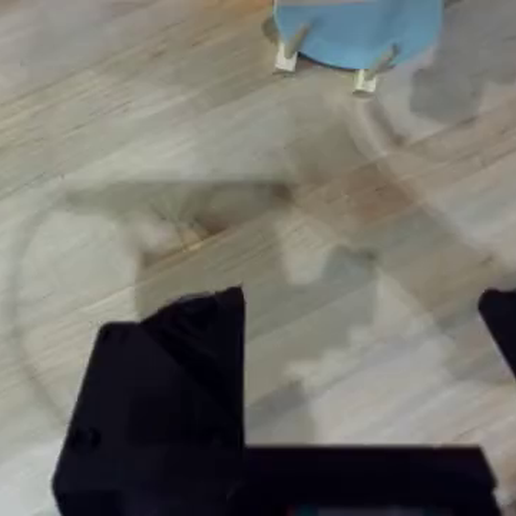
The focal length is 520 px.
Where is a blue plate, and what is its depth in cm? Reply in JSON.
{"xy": [359, 27], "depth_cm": 36.9}
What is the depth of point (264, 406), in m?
0.431
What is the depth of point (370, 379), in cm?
44.3
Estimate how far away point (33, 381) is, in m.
0.404
